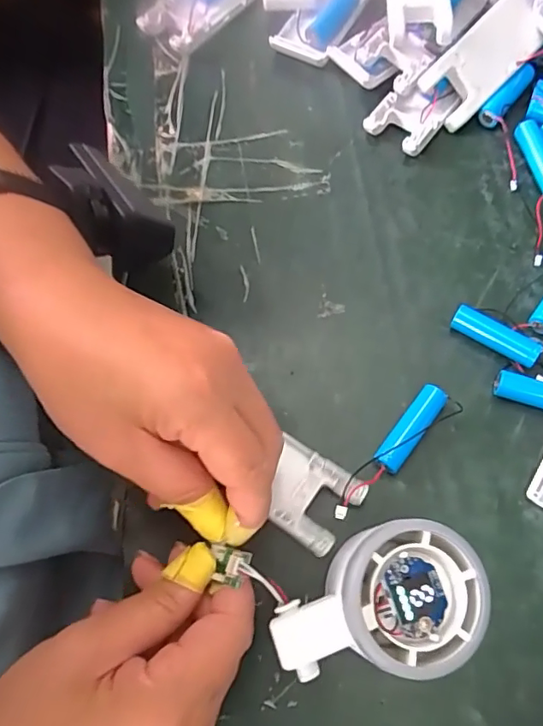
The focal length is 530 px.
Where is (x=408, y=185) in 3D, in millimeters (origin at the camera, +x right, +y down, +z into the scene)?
(92, -111, 335)

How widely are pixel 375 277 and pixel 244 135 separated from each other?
0.133 meters

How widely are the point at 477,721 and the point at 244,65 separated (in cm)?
41.8

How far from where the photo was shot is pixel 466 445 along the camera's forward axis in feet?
0.872

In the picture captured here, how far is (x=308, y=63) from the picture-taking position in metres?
0.380

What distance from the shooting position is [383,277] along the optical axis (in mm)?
311

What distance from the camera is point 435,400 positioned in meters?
0.265

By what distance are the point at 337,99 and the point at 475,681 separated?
0.358 m

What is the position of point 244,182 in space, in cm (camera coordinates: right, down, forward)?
(-1.1, -11.2, 34.9)

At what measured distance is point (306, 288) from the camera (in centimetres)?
31.3

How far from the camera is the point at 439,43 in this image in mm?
329

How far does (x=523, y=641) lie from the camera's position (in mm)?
226

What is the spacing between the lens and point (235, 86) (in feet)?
1.250

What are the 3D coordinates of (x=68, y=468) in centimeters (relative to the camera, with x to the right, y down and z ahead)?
(-10.2, 5.8, 29.6)

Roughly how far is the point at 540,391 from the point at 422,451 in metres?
0.071

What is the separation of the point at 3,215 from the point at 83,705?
7.60 inches

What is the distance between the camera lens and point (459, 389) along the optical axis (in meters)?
0.277

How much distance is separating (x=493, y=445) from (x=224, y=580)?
152 mm
